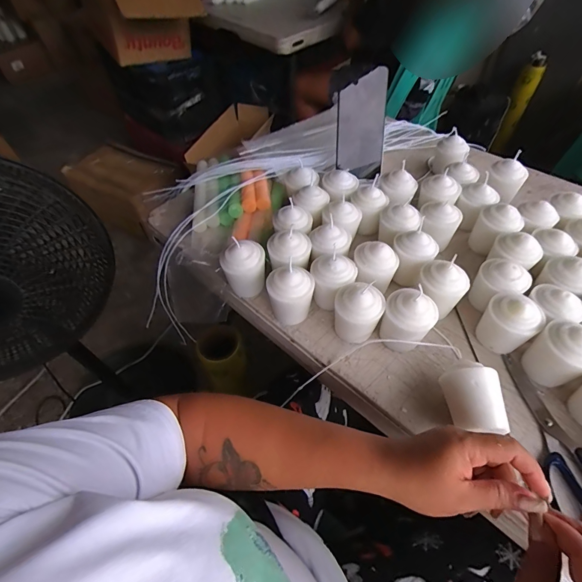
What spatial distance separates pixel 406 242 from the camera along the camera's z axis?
0.452m

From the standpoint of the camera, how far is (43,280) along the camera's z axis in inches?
22.97

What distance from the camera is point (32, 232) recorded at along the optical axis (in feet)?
1.792

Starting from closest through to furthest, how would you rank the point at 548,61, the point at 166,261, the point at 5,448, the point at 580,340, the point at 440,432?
1. the point at 5,448
2. the point at 440,432
3. the point at 580,340
4. the point at 166,261
5. the point at 548,61

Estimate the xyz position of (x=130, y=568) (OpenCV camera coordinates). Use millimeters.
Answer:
(-84, 145, 179)

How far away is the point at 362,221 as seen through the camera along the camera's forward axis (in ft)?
1.714

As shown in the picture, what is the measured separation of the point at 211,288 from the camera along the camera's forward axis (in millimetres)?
520

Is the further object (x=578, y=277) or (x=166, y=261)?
(x=166, y=261)

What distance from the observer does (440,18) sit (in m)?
1.105

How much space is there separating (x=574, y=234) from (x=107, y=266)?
808mm

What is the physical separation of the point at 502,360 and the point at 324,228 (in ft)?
0.896

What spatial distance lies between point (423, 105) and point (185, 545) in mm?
1488

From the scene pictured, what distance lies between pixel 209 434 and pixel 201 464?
0.027 m

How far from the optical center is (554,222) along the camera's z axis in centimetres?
49.3

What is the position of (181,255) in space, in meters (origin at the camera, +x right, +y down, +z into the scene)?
(-0.159, -0.052, 0.497)

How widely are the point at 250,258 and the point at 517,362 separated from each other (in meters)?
0.348

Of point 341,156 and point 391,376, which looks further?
point 341,156

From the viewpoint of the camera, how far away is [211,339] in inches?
29.81

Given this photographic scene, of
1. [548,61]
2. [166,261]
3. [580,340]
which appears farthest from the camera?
[548,61]

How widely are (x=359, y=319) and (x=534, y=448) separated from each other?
217mm

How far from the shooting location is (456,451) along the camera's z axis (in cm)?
27.1

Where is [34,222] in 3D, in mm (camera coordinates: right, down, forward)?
(-404, -108, 538)

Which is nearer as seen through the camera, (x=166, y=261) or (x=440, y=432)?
(x=440, y=432)
